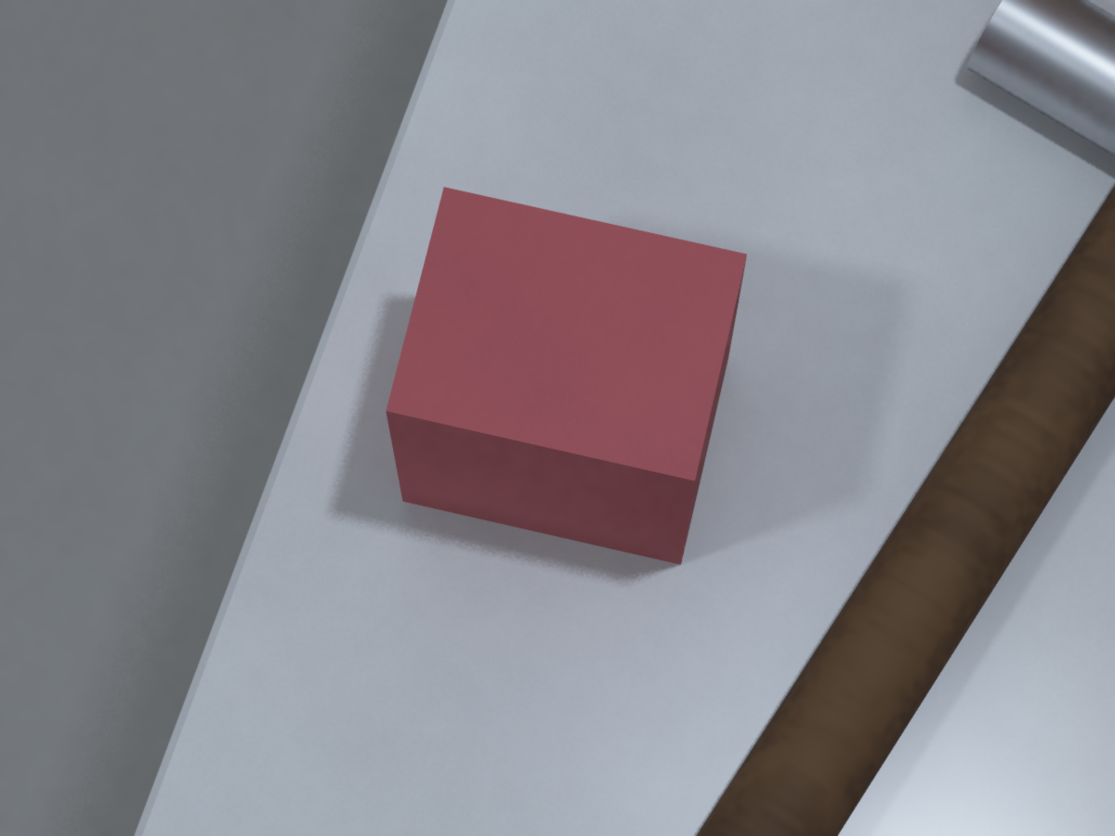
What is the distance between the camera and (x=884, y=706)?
676mm

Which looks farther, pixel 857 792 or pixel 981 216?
pixel 981 216

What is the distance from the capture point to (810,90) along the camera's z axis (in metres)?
0.739

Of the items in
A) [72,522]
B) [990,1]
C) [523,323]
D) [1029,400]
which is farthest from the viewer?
[72,522]

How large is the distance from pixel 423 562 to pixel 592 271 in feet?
0.304

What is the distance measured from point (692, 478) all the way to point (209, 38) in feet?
3.297

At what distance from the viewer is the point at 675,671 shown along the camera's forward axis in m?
0.702

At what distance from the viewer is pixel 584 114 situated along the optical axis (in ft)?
2.419

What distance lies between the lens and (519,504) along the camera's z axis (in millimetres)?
691

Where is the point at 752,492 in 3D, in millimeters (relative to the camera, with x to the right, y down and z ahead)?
(43, 17, 713)

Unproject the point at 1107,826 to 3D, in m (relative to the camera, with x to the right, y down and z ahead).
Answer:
(0.118, 0.088, 0.693)

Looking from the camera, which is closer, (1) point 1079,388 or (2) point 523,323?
(2) point 523,323

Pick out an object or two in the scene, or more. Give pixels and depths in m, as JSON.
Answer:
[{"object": "block", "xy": [562, 373], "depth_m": 0.644}]

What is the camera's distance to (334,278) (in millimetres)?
1568

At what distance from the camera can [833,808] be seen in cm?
67.2

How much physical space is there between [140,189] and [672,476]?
3.206 feet

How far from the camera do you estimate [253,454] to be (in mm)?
1544

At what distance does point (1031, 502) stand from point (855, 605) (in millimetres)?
44
